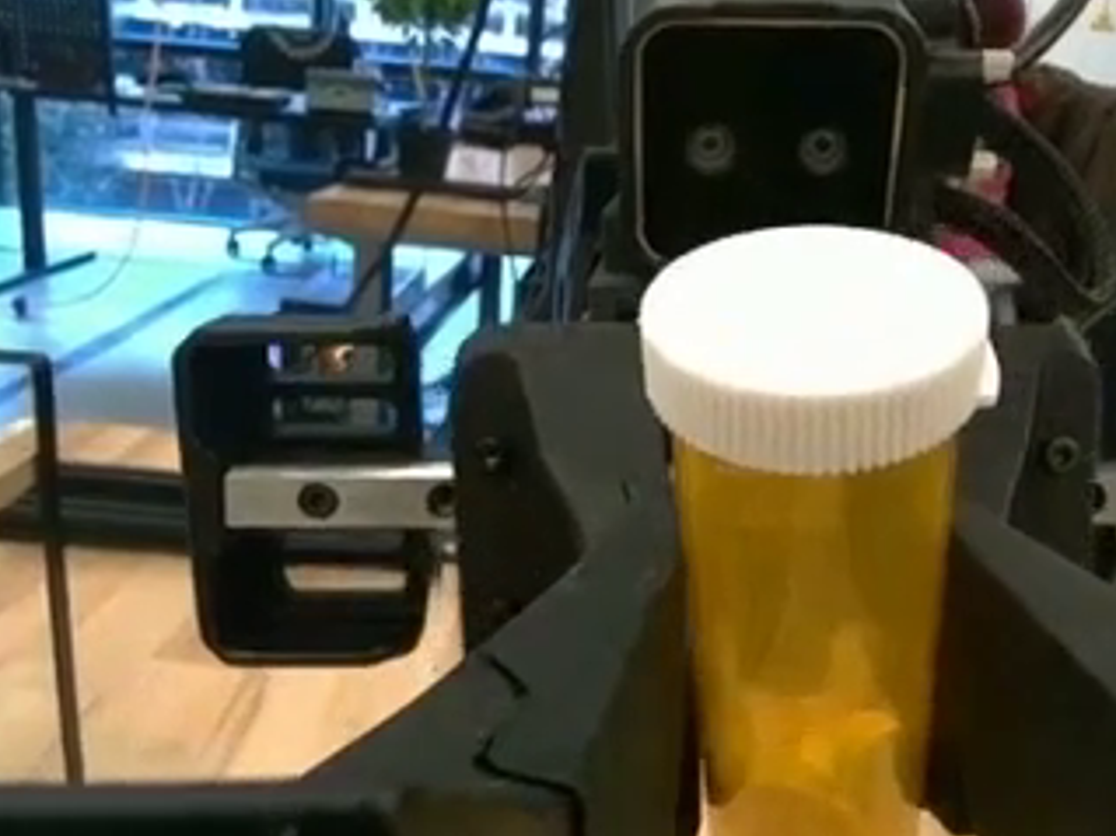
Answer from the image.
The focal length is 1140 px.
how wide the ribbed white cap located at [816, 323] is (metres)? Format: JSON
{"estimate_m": 0.025}
